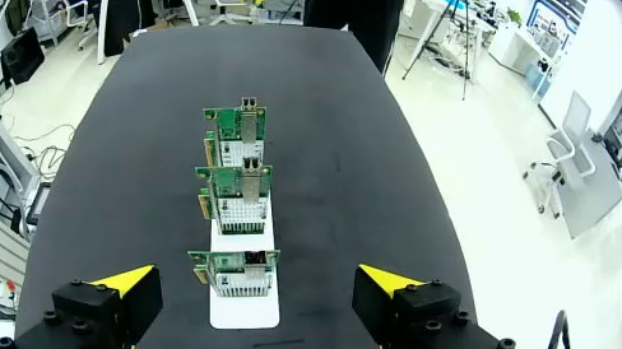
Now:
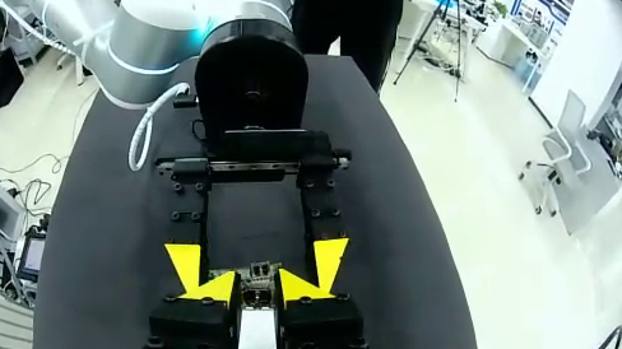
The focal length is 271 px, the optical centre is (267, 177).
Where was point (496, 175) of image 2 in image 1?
[499, 170]
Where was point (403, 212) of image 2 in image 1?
[388, 138]
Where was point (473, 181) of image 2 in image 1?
[476, 174]
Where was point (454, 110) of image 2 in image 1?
[461, 107]
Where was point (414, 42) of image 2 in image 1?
[423, 41]
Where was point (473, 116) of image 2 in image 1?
[479, 115]
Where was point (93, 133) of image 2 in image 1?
[121, 73]
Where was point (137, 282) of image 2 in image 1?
[145, 174]
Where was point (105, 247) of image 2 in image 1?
[121, 150]
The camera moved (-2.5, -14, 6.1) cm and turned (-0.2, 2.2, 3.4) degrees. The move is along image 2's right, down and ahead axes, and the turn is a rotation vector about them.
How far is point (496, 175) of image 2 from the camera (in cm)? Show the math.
Same point in image 1: (499, 170)
Lens distortion: too large to triangulate
Depth by eye ≈ 147.3 cm
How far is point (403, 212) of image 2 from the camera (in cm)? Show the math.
Same point in image 1: (388, 138)
Lens distortion: too large to triangulate
Depth by eye ≈ 39.6 cm
